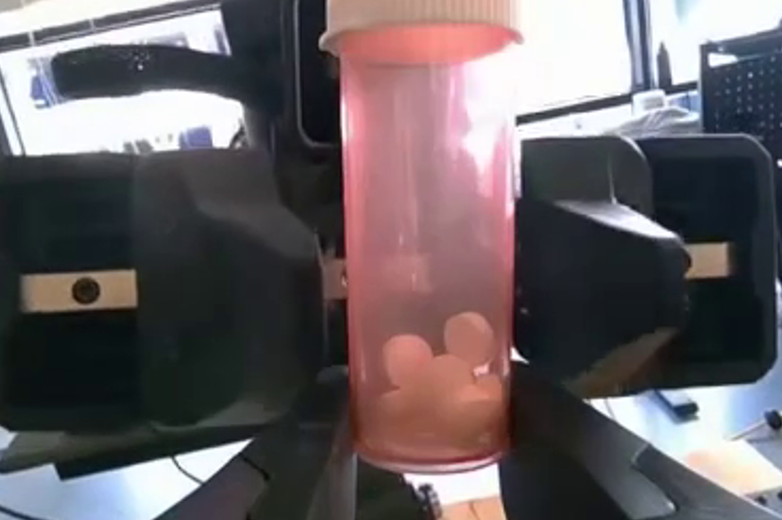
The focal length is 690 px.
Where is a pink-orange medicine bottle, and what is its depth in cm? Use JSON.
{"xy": [421, 28], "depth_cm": 8.9}
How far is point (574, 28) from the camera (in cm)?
341.6
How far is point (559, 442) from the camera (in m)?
0.08
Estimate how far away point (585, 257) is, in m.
0.11
